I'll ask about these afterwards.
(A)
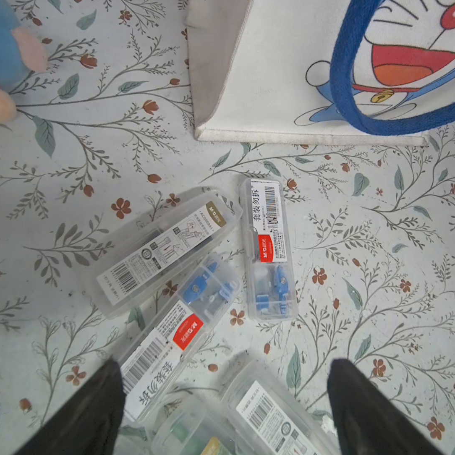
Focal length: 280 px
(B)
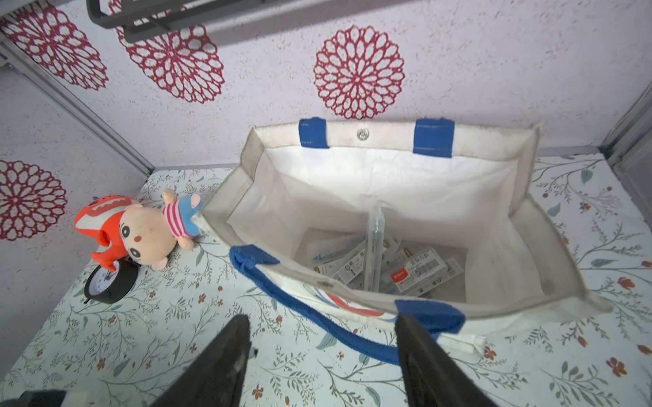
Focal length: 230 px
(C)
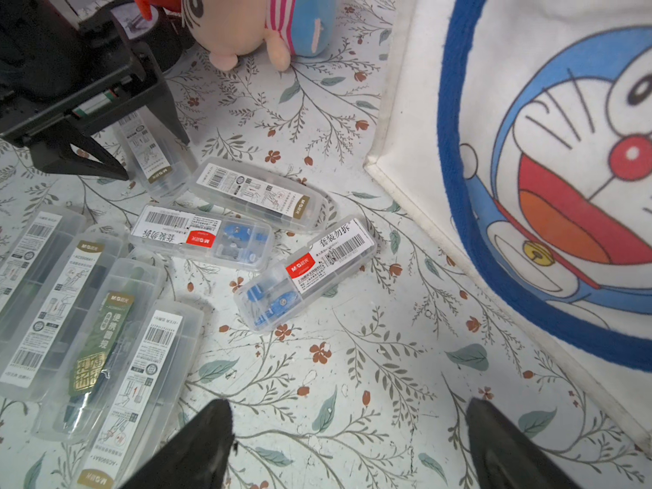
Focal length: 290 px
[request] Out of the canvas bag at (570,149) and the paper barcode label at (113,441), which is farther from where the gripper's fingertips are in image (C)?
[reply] paper barcode label
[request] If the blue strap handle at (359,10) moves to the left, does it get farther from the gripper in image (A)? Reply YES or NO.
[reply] NO.
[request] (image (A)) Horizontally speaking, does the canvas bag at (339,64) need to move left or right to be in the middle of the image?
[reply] left
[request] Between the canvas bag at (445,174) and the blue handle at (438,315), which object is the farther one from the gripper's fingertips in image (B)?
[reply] canvas bag
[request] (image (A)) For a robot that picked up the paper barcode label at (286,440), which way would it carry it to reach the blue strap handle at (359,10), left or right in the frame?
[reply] right
